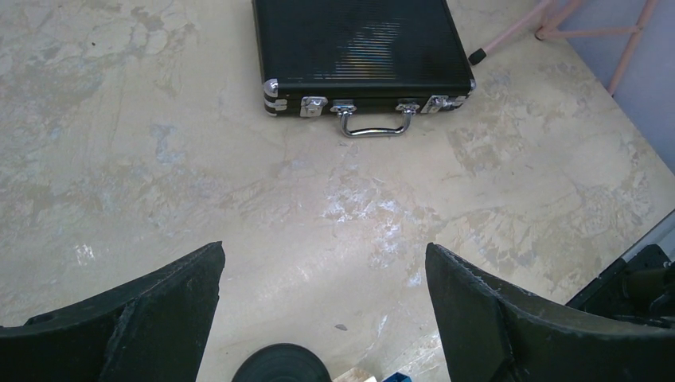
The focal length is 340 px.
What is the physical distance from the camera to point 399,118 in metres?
0.510

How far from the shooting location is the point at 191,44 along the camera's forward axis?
0.472 meters

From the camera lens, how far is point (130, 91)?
0.429 metres

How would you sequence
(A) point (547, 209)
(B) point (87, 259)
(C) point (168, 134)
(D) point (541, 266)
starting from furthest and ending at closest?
(A) point (547, 209)
(D) point (541, 266)
(C) point (168, 134)
(B) point (87, 259)

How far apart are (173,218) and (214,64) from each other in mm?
223

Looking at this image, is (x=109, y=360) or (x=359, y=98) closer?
(x=109, y=360)

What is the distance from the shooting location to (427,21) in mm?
506

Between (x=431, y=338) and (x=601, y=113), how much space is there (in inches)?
21.21

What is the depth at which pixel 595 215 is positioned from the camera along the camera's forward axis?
542 mm

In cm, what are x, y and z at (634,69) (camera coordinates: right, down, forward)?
(53.9, -23.0, 62.6)

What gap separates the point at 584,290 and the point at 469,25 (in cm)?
48.2

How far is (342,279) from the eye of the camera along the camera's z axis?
16.28 inches

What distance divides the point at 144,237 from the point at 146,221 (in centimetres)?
1.8

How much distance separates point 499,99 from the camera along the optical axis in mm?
576

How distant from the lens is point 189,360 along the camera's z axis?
11.2 centimetres

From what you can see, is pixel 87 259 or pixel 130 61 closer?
pixel 87 259

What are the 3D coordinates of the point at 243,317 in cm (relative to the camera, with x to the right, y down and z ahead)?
(-10.9, 13.6, 37.4)
